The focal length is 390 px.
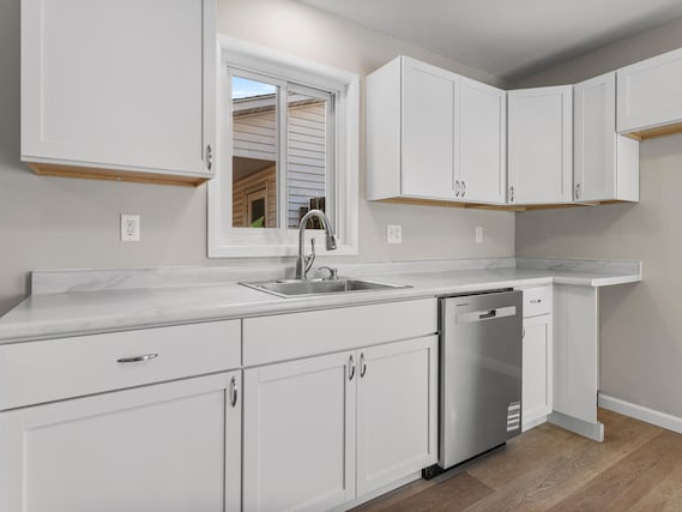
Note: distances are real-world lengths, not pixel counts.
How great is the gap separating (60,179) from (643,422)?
3.44 meters

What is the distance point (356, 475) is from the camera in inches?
63.0

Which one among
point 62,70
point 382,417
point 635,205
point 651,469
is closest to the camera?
point 62,70

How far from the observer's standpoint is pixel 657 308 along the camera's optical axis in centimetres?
248

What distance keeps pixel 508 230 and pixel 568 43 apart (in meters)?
1.35

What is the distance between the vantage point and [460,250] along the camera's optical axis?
292 cm

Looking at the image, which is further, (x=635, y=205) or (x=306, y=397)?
(x=635, y=205)

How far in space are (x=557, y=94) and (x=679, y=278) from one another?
4.45 ft

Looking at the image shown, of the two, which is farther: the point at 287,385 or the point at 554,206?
the point at 554,206

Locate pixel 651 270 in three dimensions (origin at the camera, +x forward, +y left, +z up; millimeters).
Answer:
(2496, -1938, -90)

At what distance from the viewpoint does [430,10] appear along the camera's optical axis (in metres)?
2.24

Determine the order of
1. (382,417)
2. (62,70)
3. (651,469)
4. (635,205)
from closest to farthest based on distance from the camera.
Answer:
1. (62,70)
2. (382,417)
3. (651,469)
4. (635,205)

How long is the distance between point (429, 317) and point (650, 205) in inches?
70.0

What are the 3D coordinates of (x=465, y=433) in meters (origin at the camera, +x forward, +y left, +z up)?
(1.90, -0.59, -0.85)

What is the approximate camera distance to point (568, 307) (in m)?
2.34

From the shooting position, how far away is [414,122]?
2.21 metres

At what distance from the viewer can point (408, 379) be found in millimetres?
1740

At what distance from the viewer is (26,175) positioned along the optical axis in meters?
1.50

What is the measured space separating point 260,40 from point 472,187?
59.2 inches

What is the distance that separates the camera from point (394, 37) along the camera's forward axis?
2.54 metres

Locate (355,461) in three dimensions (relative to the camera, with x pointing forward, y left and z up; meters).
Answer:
(1.60, -0.06, -0.83)

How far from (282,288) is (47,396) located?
1063 mm
